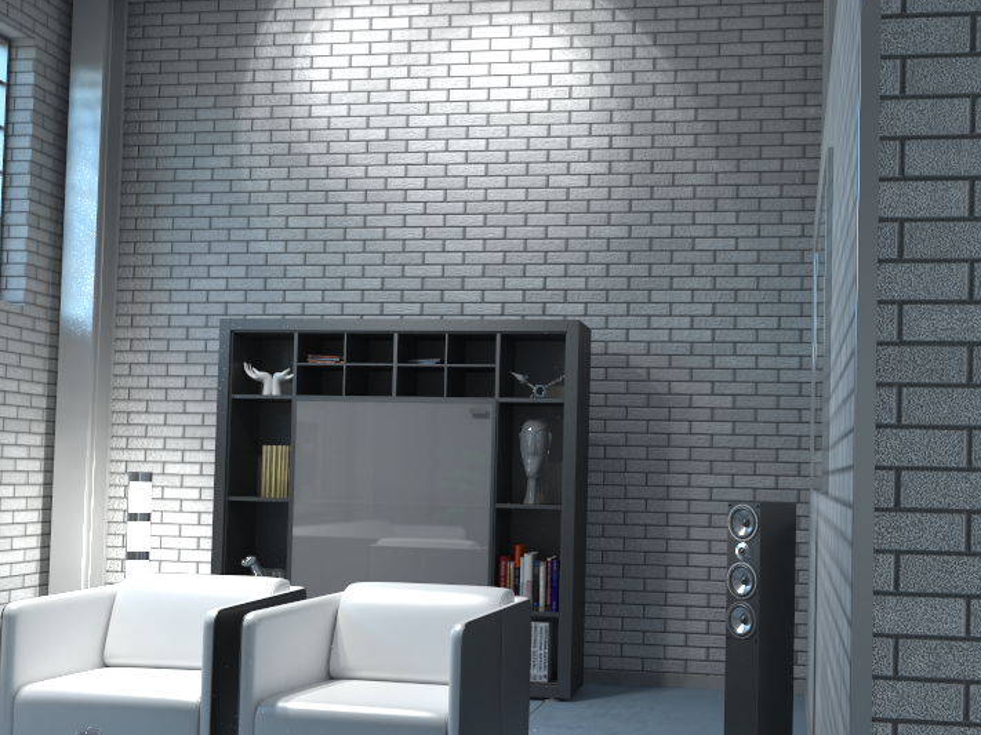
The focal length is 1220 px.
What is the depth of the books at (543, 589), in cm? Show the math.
Endpoints: (543, 559), (543, 612)
True size: about 27.1 cm
Apparent size = 612 - 559 = 53 px
Distance from the camera = focal length * true size / apparent size = 1220 * 27.1 / 53 = 623.8 cm
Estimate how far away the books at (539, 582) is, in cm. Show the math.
Endpoints: (540, 559), (539, 612)
True size: about 27.0 cm
Apparent size = sqrt((540 - 539)^2 + (612 - 559)^2) = 53 px
Distance from the camera = focal length * true size / apparent size = 1220 * 27.0 / 53 = 621.5 cm
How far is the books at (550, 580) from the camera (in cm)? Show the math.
Endpoints: (551, 557), (551, 611)
True size: about 28.1 cm
Apparent size = 611 - 557 = 54 px
Distance from the camera = focal length * true size / apparent size = 1220 * 28.1 / 54 = 634.9 cm
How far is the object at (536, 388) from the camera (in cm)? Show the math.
Endpoints: (510, 373), (565, 377)
True size: about 28.6 cm
Apparent size = sqrt((565 - 510)^2 + (377 - 373)^2) = 55 px
Distance from the camera = focal length * true size / apparent size = 1220 * 28.6 / 55 = 634.4 cm
